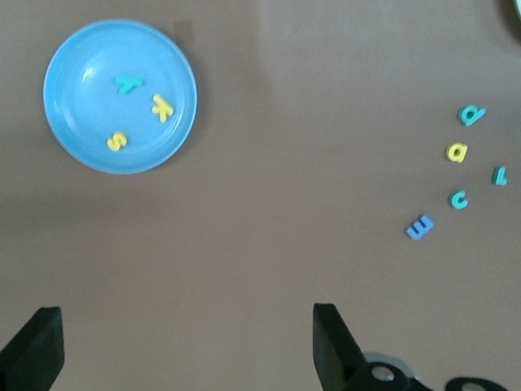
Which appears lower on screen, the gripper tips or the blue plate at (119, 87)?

In the image, the gripper tips appear lower than the blue plate at (119, 87).

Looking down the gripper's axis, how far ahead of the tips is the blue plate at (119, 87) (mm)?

Looks like 412 mm.

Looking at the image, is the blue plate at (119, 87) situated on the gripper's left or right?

I'd say left.

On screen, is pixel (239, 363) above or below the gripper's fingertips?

Pixel (239, 363) appears below the gripper's fingertips in the picture.

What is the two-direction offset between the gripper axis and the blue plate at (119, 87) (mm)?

It's 120 mm to the left and 114 mm up.

